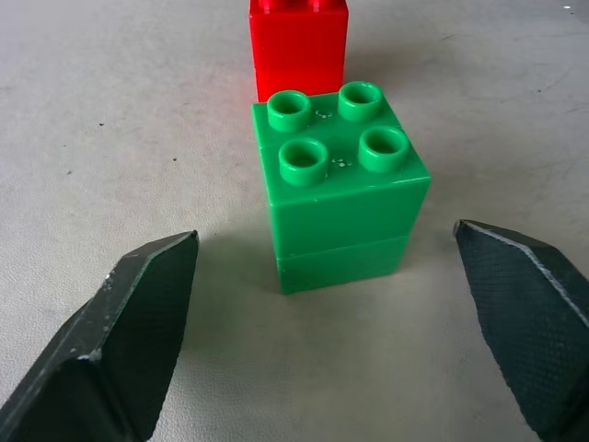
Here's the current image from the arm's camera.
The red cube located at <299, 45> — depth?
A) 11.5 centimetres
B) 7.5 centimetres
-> A)
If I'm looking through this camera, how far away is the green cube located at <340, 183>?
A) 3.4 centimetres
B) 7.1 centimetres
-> B)
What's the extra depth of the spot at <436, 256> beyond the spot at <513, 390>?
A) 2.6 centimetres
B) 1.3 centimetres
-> A)
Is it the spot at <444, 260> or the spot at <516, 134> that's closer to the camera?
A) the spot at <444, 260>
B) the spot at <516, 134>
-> A)
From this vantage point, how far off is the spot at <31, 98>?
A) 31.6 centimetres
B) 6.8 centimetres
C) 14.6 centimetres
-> C)
